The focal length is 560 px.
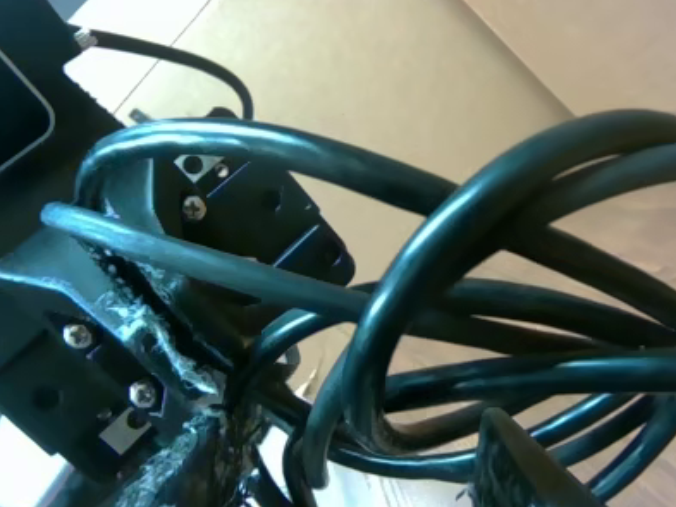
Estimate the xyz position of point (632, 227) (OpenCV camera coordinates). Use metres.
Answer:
(0.406, -0.035, 0.747)

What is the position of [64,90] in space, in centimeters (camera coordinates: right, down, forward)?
(-7.3, -4.4, 15.1)

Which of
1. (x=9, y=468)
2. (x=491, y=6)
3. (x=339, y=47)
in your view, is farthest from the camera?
(x=339, y=47)

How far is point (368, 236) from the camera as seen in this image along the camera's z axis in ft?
3.563

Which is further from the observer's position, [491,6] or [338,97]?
[338,97]

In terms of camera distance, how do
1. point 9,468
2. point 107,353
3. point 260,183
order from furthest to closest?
point 9,468
point 260,183
point 107,353

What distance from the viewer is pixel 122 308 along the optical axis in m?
0.096

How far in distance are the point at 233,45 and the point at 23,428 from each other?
3.083 ft

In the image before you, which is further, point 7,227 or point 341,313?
point 7,227

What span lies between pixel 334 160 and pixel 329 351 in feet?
3.480

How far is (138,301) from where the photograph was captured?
0.311ft

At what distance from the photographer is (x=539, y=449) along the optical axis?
0.075m

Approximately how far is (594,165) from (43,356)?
0.138 m

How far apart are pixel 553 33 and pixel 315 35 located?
1.359 ft

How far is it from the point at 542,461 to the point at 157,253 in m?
0.063

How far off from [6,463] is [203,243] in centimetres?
35.0

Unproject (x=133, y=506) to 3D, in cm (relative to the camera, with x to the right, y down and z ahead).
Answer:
(-2.2, 2.8, 6.4)

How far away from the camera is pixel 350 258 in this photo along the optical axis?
6.74 inches

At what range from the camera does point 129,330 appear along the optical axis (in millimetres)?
92

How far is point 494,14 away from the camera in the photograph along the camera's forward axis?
959 mm

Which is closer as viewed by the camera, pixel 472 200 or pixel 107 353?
pixel 472 200

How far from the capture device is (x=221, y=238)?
0.499ft

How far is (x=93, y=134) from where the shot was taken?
0.157 m
